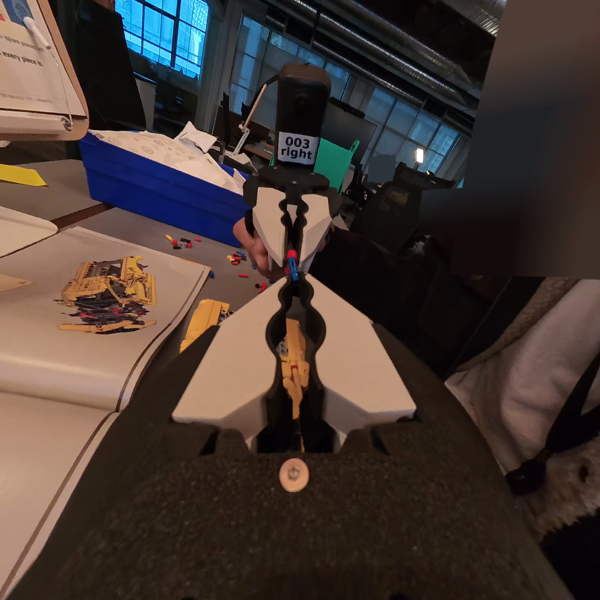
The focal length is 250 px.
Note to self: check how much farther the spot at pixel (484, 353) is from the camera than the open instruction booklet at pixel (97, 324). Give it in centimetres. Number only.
9.9

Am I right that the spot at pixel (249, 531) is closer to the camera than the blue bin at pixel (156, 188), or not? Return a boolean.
true

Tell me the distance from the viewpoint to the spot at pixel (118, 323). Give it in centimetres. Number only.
23.1

